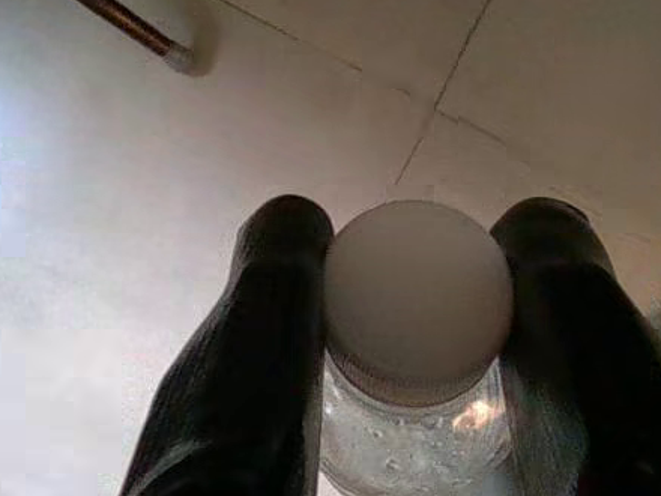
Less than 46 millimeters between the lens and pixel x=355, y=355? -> nope
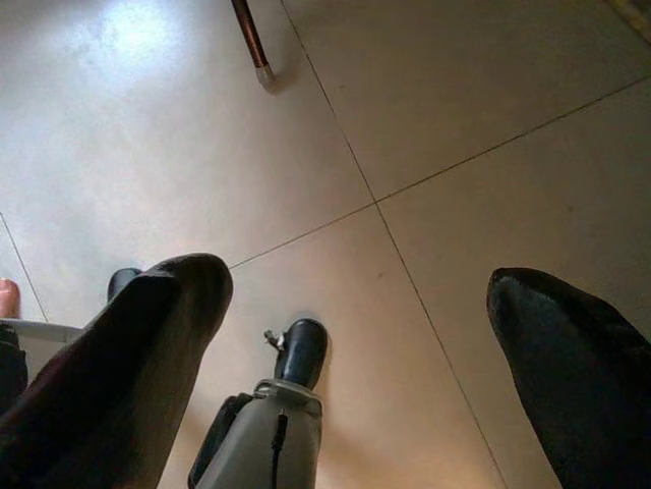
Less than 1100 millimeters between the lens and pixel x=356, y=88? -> yep
